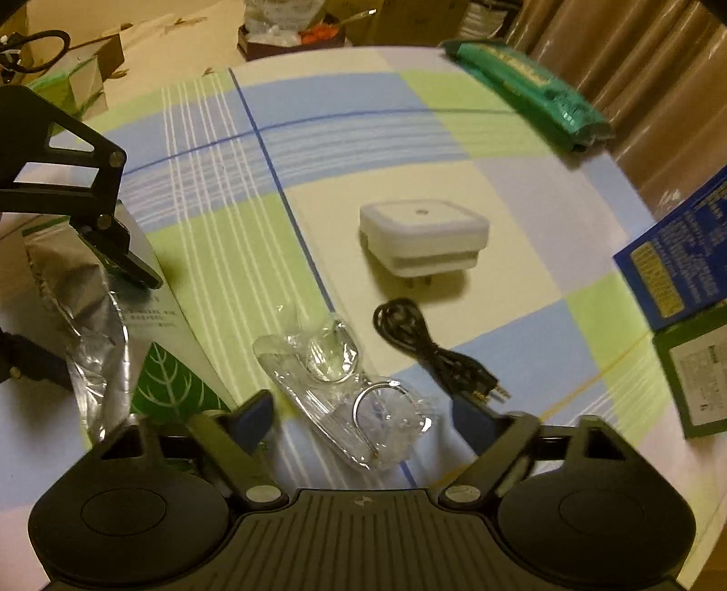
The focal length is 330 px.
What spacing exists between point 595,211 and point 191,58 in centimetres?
108.7

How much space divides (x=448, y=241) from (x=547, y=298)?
0.116 meters

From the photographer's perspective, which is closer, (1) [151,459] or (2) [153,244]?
(1) [151,459]

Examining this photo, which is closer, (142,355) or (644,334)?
(142,355)

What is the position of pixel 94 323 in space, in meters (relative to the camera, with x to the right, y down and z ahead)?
(-0.125, 0.004, 0.123)

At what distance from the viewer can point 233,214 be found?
20.4 centimetres

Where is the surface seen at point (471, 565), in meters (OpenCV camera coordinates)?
(0.016, 0.036, 0.038)

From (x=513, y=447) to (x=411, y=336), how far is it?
113 millimetres

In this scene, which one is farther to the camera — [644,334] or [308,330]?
[644,334]

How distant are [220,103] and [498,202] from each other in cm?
25.6

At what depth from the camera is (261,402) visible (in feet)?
0.405

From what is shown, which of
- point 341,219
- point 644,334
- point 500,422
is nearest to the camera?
point 500,422

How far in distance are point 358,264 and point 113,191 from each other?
14.5 cm

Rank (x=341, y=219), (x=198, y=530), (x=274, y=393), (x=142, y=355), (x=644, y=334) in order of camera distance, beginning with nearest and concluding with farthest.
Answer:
1. (x=198, y=530)
2. (x=142, y=355)
3. (x=274, y=393)
4. (x=341, y=219)
5. (x=644, y=334)

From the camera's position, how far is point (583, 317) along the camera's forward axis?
22.7 centimetres

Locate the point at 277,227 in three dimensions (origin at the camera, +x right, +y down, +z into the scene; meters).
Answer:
(-0.054, -0.055, 0.206)

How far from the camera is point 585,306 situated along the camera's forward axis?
0.232 meters

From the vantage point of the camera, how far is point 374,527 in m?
0.048

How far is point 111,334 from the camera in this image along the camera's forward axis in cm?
12.5

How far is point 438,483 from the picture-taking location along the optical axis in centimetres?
16.8

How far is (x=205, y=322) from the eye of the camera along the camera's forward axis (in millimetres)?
177

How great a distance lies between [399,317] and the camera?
0.187 metres

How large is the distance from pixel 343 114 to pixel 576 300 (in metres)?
0.247
